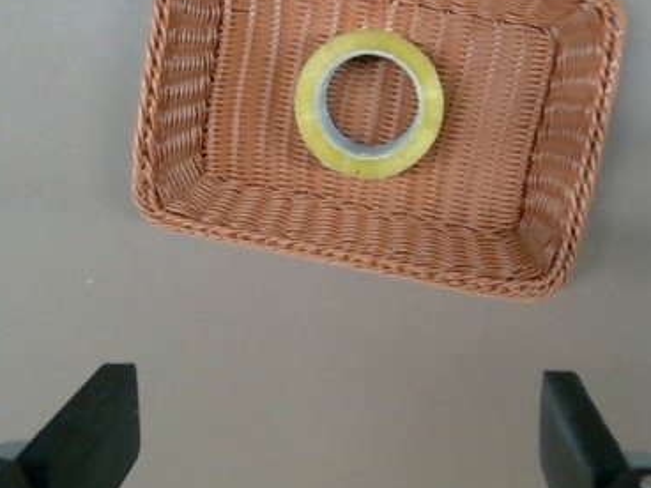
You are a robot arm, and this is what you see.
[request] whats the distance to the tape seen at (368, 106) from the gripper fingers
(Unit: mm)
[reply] 416 mm
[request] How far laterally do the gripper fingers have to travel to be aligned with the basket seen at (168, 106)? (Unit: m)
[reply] left by 0.158 m
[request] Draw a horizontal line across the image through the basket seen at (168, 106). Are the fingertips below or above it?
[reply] below
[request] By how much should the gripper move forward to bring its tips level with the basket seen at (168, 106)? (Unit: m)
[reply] 0.377 m
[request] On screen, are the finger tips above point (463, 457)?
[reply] yes
